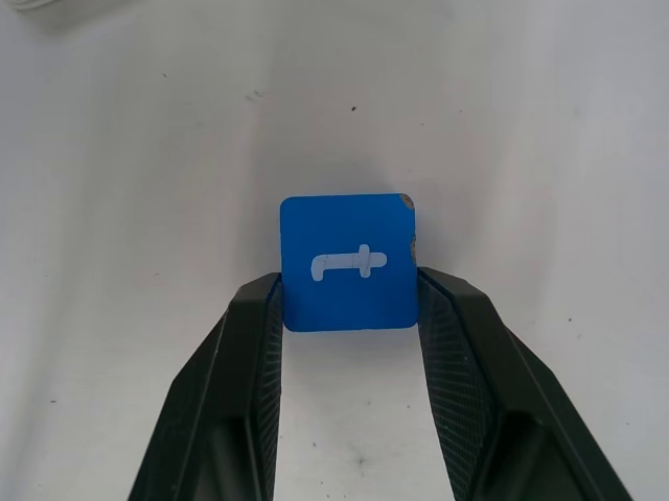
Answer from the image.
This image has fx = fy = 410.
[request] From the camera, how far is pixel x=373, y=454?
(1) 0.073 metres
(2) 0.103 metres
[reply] (2) 0.103 metres
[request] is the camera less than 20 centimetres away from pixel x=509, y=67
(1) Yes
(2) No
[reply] (1) Yes
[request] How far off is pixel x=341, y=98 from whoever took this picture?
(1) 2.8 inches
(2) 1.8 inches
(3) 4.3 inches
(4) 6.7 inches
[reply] (3) 4.3 inches
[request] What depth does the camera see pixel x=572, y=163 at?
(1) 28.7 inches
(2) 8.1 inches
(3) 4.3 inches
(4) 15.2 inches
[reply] (3) 4.3 inches
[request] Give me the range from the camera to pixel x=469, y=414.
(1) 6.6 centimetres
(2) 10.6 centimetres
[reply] (1) 6.6 centimetres
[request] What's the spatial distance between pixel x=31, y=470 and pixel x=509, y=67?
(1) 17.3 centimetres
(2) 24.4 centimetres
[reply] (1) 17.3 centimetres
